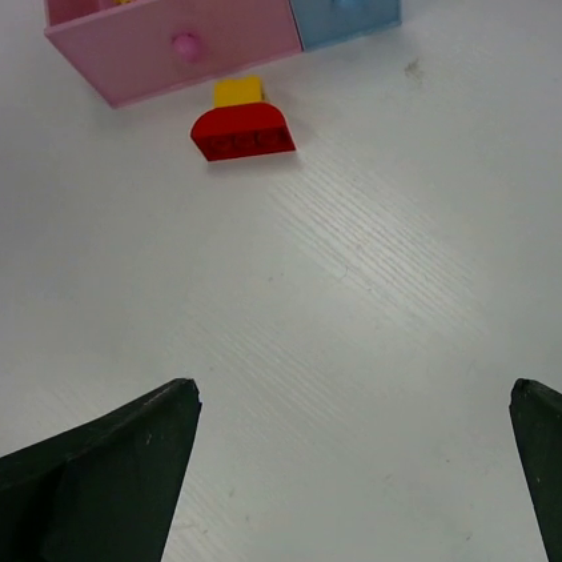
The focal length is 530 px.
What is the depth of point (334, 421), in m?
0.314
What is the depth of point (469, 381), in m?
0.310
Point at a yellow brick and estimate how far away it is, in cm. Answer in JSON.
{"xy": [241, 89], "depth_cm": 34.0}
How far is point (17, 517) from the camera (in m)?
0.073
